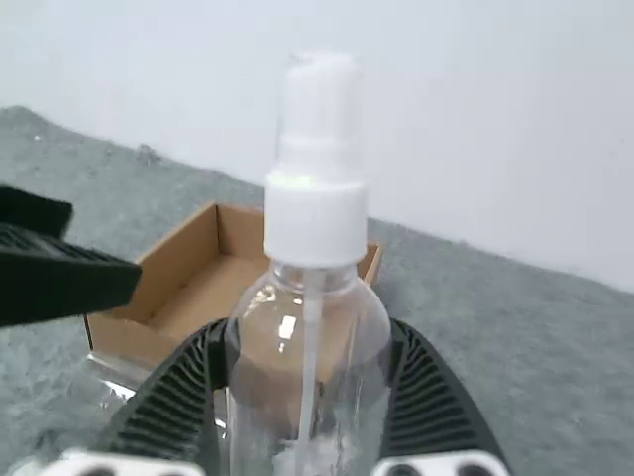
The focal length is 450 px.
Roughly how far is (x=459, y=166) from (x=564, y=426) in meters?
0.251

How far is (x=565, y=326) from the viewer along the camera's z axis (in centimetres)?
38.0

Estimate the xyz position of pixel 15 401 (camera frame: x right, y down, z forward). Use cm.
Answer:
(-18.3, 9.5, 26.2)

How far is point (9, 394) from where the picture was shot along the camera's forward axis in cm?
26.5

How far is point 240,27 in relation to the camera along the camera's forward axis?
466 mm

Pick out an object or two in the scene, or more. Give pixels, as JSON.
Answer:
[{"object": "clear round plastic bottle", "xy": [308, 358]}]

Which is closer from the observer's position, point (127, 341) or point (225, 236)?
point (127, 341)

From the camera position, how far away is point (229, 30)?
0.472 metres

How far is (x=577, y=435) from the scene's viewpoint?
0.287m

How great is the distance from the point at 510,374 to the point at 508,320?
62mm

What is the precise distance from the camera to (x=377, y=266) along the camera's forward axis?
0.341m

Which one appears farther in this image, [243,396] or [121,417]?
[243,396]

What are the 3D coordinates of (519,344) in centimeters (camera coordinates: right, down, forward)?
(15.2, 8.4, 35.4)

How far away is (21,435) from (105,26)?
1.523ft

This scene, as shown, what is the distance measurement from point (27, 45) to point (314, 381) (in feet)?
2.244

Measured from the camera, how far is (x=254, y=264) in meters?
0.399

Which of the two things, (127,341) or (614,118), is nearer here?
(127,341)

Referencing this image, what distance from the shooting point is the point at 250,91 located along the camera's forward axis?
49.5 cm
